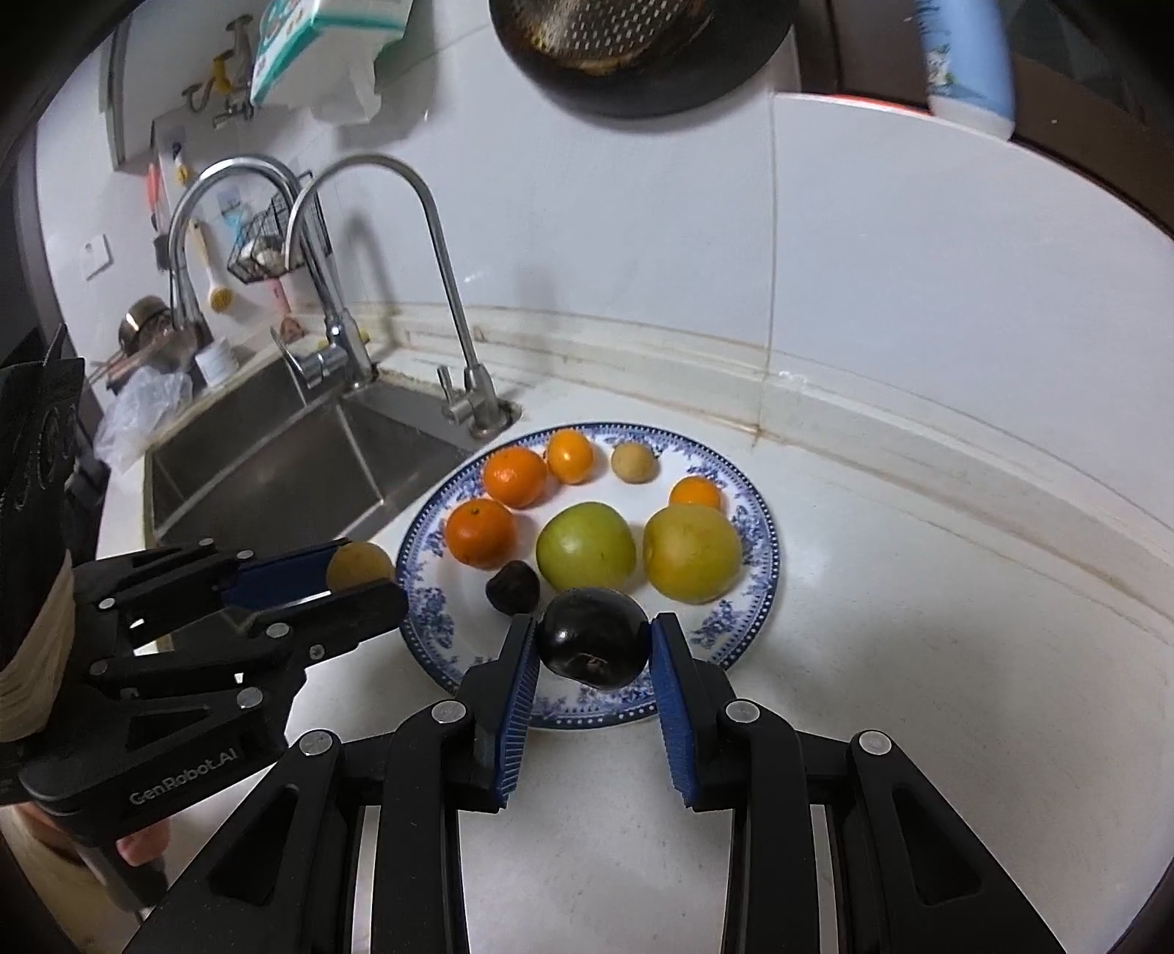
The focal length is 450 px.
From this view, does the smaller orange fruit located at 478,531 appear narrower than 96 mm?

Yes

In the camera's frame, what displacement brings the smaller orange fruit located at 478,531 to where the plate located at 454,630 is? Give left/right, up/down and forward/back.

9 mm to the left; 50 mm down; 21 mm back

